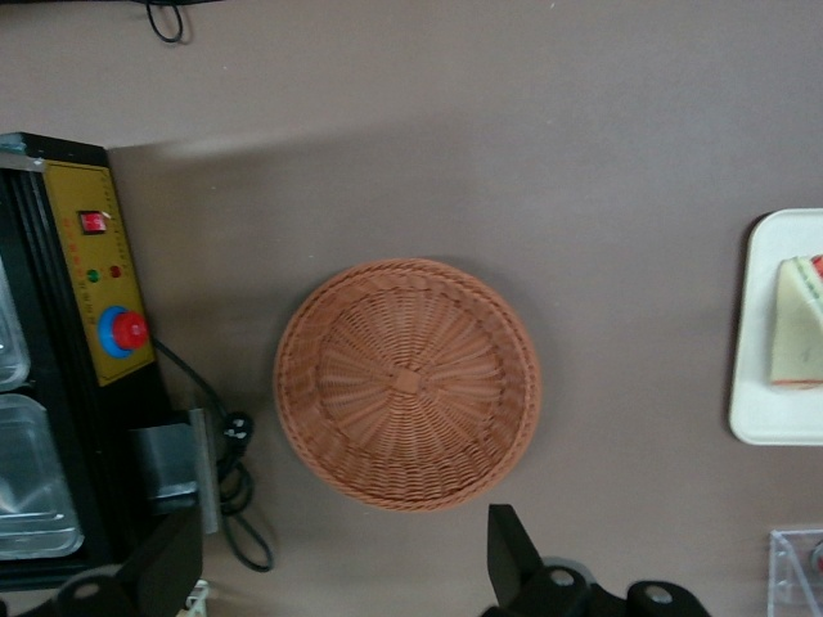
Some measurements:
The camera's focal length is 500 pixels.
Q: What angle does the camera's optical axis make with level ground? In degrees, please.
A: 78 degrees
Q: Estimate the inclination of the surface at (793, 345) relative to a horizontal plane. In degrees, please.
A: 4 degrees
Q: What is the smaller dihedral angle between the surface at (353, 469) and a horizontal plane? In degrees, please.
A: 49 degrees
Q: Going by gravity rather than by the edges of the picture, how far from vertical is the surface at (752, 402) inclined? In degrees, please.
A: 89 degrees
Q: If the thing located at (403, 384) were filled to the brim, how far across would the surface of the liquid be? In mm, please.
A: 270 millimetres
